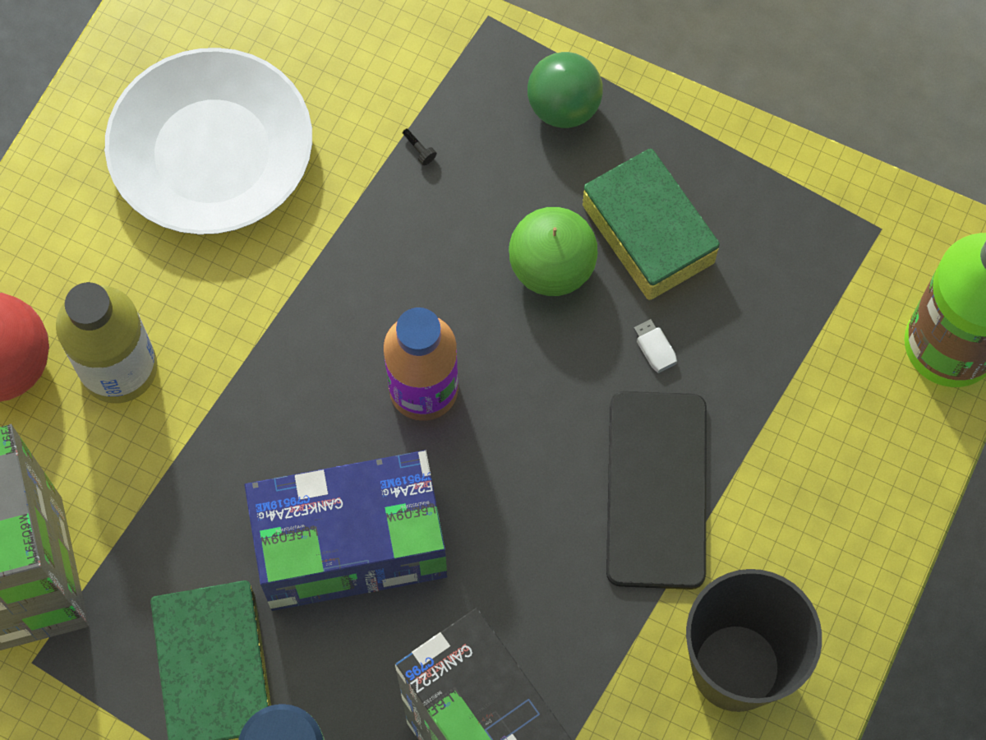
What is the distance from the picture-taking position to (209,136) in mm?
1526

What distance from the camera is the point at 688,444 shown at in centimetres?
143.7

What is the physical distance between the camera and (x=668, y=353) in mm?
1460

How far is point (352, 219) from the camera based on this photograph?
4.944 feet

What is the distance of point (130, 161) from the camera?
150.8 centimetres

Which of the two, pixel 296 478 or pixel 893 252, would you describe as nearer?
pixel 296 478

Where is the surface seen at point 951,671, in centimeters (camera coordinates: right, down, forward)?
(50.0, 32.8, 219.4)

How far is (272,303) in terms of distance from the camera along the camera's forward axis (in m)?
1.483

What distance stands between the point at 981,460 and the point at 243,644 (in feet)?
3.841

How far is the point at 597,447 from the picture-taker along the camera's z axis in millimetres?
1445

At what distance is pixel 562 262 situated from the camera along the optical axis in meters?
1.436

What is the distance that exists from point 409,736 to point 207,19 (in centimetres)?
58.1

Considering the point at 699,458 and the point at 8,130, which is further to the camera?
the point at 8,130

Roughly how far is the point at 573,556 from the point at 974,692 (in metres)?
0.925

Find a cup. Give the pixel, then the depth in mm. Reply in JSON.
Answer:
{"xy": [752, 639], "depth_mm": 1392}

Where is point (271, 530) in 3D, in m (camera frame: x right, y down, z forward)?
(-0.148, 0.107, 1.345)

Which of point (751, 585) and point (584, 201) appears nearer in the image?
point (751, 585)

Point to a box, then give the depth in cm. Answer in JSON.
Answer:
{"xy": [346, 530], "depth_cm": 134.5}

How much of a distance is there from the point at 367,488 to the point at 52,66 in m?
1.267
